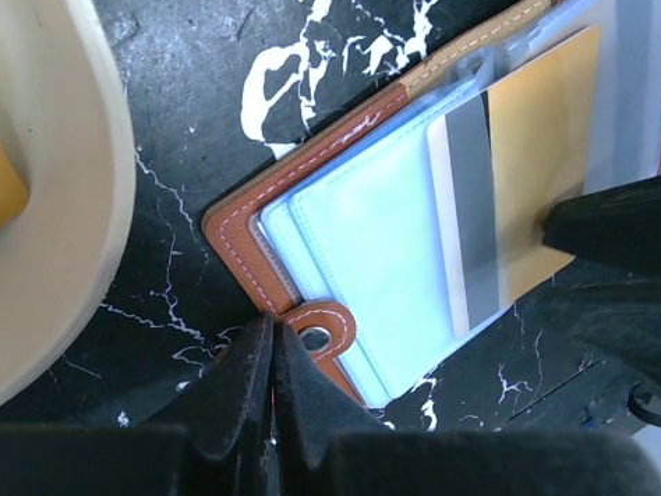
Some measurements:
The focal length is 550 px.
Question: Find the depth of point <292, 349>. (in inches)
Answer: 4.7 in or so.

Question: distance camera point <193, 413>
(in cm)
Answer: 8.2 cm.

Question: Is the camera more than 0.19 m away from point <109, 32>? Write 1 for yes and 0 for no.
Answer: 0

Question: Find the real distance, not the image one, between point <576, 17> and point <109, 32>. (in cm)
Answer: Approximately 11.2 cm.

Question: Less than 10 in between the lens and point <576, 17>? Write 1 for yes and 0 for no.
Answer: 1

